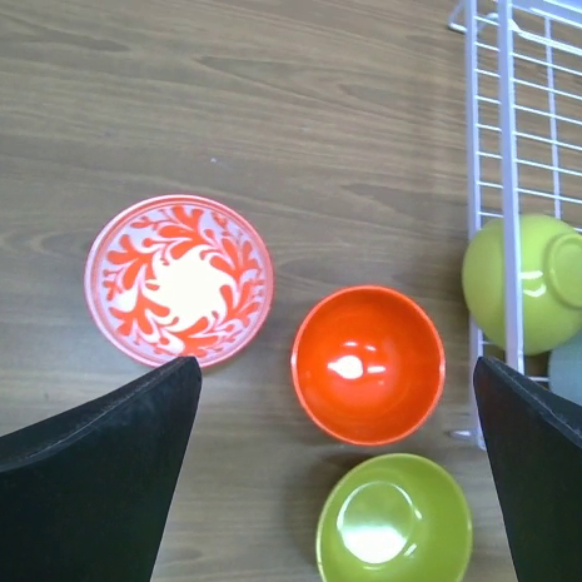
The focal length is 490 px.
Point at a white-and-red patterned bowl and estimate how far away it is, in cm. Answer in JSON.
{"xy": [179, 280], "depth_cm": 35.3}
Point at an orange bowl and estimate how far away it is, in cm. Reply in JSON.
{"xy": [368, 353], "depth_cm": 37.3}
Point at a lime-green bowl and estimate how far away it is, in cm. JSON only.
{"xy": [396, 522], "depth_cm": 37.6}
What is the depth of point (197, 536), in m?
0.342
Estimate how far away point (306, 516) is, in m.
0.366
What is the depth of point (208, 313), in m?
0.354
